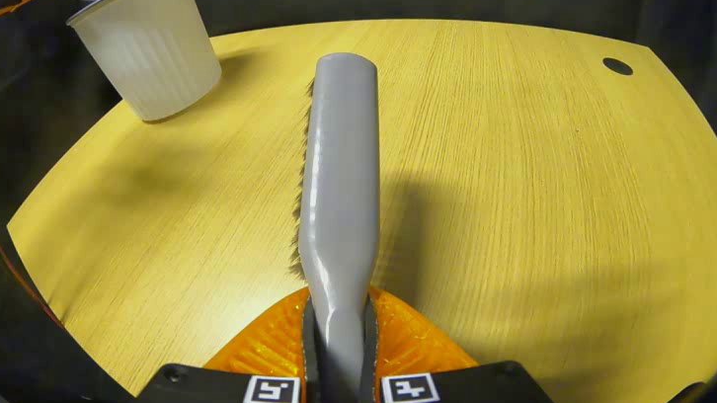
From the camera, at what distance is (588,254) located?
0.188 meters

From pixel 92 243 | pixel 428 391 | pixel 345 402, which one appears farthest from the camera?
pixel 92 243

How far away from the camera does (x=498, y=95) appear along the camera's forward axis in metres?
0.307

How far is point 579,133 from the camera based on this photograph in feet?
0.848

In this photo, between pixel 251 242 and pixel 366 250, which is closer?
pixel 366 250

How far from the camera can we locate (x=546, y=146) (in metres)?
0.254

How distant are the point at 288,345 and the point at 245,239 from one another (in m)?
0.157

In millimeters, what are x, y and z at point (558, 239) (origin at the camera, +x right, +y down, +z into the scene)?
(144, 32, 200)

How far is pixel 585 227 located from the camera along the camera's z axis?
0.660ft

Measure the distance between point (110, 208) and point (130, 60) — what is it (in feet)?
0.663

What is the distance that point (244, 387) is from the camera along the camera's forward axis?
65 millimetres

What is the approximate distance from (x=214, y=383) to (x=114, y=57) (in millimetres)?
408

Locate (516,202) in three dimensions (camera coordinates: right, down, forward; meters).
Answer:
(0.118, 0.002, 0.224)

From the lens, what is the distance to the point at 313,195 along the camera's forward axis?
0.121 metres

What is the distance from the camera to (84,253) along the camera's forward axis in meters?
0.245

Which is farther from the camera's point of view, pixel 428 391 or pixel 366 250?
pixel 366 250

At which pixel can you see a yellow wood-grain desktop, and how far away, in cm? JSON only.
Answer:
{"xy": [517, 194], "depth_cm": 22.9}

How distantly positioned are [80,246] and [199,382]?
32.2 centimetres
